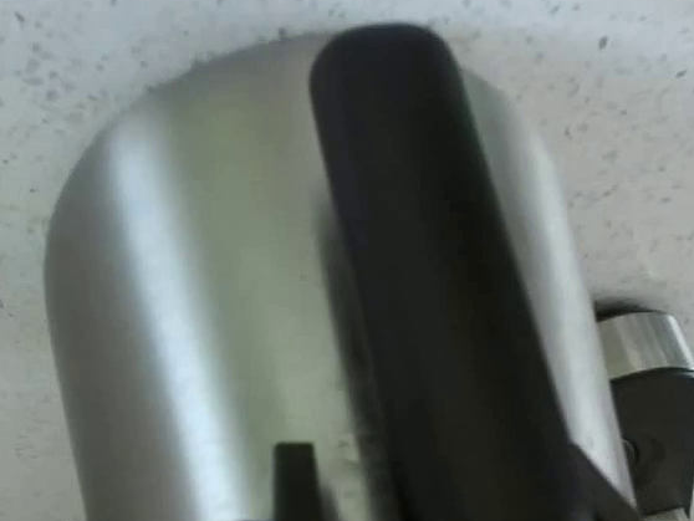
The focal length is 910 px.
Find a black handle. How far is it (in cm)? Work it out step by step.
Position in the image: (473, 418)
Edges: (361, 327), (522, 283)
Size in pixels = √((522 - 361)² + (327 - 283)²) = 167 px
Real size ≈ 3.0 cm
Depth = focal length × real size / size in pixels = 910 × 3.0 / 167 = 16.3 cm
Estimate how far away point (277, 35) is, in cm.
22.6
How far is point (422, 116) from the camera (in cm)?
18.0
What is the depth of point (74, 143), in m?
0.247
